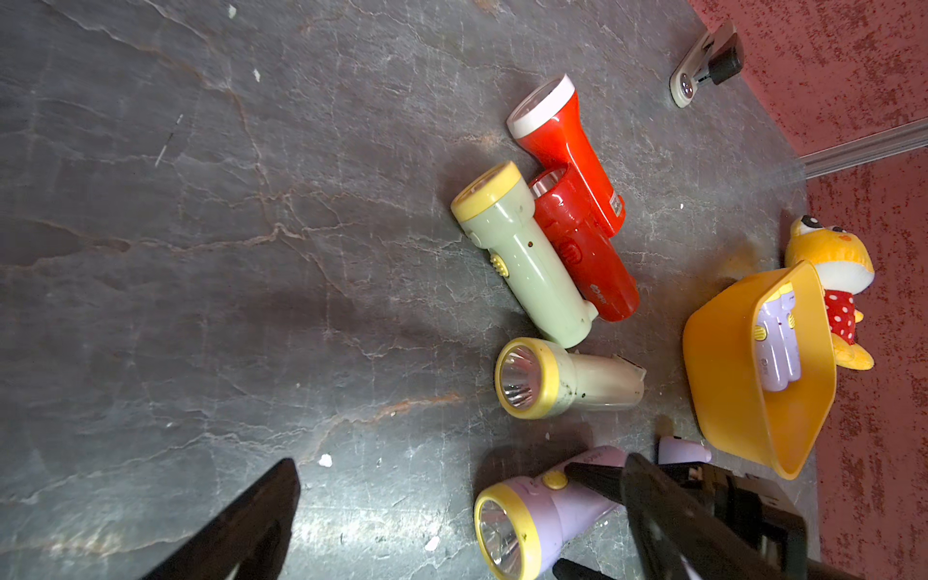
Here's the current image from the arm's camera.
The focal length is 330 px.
Query: Which ways, and how much each, should the gripper shift so its fingertips land on the lilac flashlight at (529, 514)?
Result: It's 0.037 metres right, 0.090 metres down and 0.041 metres forward.
Query: Please report the distance between the lens and the orange-yellow plastic tray at (761, 426).
Result: 0.285 metres or so.
Query: What's the straight-line gap from fingertip to the red flashlight at (604, 281)?
Result: It's 0.187 metres.
Query: Lateral shift needed to align the end effector with the orange-yellow plastic tray at (761, 426)?
Result: 0.264 metres right.
